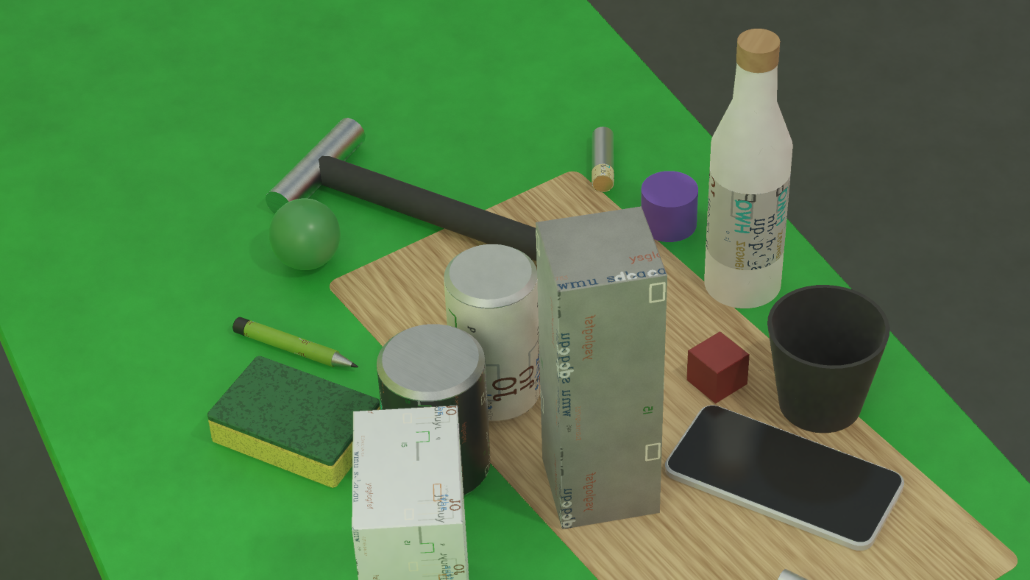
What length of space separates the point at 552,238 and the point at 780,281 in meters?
0.337

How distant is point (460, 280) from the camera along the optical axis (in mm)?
1396

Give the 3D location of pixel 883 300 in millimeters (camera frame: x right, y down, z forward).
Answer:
(468, 14, 2528)

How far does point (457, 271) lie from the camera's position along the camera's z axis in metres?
1.403

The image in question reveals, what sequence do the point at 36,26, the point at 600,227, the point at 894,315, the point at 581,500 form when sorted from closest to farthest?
1. the point at 600,227
2. the point at 581,500
3. the point at 36,26
4. the point at 894,315

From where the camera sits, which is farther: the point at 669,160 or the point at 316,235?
the point at 669,160

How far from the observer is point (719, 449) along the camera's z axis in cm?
142.6

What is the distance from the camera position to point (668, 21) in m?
2.990

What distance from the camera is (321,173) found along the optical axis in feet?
5.414

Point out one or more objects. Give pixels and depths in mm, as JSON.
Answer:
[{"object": "cylinder", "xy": [670, 205], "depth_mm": 1581}, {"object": "phone", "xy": [786, 477], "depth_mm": 1404}]

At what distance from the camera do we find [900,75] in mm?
2875

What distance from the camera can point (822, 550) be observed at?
136.5cm

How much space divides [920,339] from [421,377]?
1.265 m

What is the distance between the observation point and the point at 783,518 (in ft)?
4.527

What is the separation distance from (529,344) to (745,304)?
20.8cm

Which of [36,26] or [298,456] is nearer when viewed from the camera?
[298,456]

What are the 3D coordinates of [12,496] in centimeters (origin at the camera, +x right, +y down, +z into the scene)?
(-58.6, 24.0, 232.5)

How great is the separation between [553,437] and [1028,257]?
1.388m
